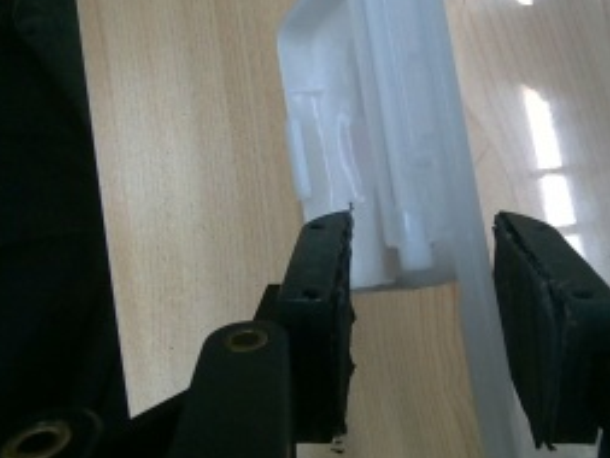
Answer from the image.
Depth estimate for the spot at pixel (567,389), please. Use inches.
Roughly 2.7 in.
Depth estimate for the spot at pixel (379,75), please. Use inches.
Roughly 3.1 in.
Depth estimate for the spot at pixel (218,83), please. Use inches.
Roughly 7.5 in.
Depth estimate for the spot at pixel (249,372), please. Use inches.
Roughly 2.6 in.
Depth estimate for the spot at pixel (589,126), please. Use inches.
Roughly 6.2 in.
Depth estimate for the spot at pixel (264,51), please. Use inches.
Roughly 7.4 in.
